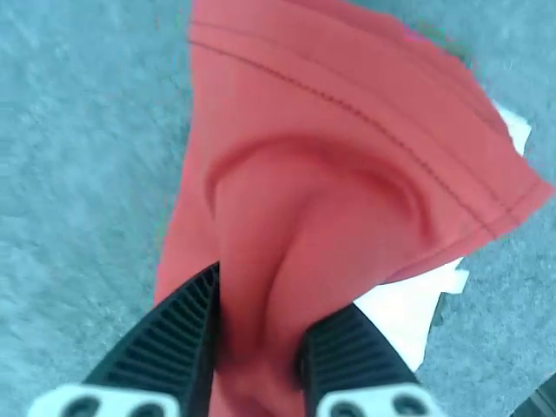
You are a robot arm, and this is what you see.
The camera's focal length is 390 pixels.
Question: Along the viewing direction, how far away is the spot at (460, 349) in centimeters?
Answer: Maybe 27.2cm.

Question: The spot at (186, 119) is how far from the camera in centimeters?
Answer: Its depth is about 25.0cm.

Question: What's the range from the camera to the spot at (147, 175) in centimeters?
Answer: Roughly 25.2cm from the viewpoint.

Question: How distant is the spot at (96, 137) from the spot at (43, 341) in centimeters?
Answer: About 14.1cm, straight-line.

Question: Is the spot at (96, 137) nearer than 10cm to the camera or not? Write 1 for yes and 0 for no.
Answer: 0

